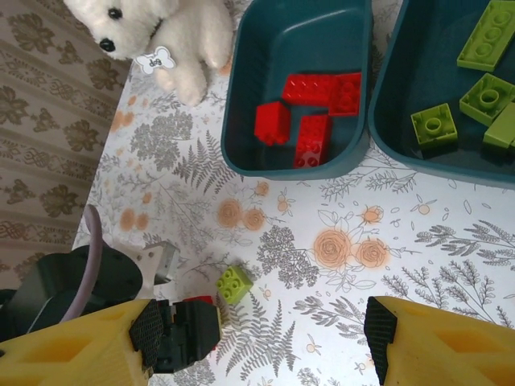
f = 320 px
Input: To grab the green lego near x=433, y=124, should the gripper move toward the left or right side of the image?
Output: right
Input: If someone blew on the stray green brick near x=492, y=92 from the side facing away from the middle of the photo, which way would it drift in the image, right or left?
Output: left
